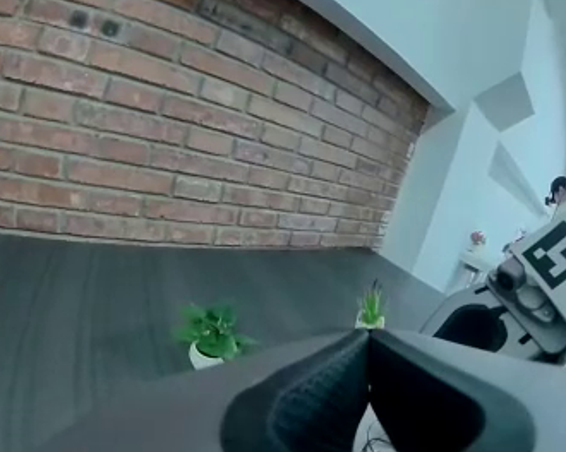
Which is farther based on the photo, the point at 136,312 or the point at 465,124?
the point at 465,124

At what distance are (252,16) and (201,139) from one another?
1.034 ft

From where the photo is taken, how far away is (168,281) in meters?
0.53

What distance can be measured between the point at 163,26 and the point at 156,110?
177 millimetres

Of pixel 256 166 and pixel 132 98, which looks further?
pixel 256 166

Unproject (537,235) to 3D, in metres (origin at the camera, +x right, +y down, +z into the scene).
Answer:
(0.221, 0.014, 0.158)

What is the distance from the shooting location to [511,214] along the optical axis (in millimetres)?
2090

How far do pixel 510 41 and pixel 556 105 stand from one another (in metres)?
2.16

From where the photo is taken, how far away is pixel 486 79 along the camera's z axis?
65.4 centimetres

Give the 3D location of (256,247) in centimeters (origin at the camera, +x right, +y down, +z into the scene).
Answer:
(-7.8, 6.3, 78.3)

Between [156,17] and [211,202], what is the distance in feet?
1.43

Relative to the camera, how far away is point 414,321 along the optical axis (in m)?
0.56

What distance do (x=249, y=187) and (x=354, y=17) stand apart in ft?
1.65

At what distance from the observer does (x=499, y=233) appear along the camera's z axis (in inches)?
80.44

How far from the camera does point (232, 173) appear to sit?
665 mm

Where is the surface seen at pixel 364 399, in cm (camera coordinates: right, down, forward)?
(3.1, 7.8, 10.0)

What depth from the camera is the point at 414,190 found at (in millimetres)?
937

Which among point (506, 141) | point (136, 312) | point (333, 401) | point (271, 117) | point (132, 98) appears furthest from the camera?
point (506, 141)

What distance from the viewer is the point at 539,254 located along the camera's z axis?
14.9cm

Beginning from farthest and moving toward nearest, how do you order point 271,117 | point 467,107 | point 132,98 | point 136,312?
point 467,107, point 271,117, point 132,98, point 136,312

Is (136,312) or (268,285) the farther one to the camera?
(268,285)

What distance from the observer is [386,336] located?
0.10 m

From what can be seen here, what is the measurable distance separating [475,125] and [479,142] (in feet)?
0.32
